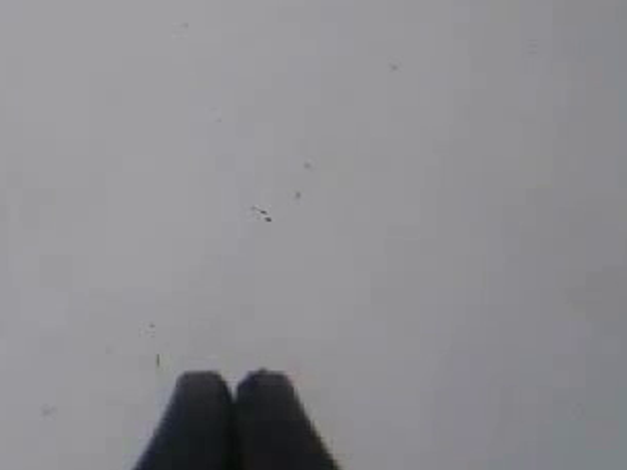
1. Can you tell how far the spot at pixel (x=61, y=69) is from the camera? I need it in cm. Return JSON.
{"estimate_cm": 36.6}
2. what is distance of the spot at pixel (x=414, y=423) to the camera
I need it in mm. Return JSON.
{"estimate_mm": 303}
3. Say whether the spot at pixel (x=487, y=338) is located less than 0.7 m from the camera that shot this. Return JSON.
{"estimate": true}
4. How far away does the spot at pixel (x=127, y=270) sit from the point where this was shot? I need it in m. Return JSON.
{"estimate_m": 0.318}
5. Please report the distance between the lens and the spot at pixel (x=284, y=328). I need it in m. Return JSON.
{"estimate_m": 0.315}
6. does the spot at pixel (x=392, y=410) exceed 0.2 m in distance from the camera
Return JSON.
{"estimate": true}
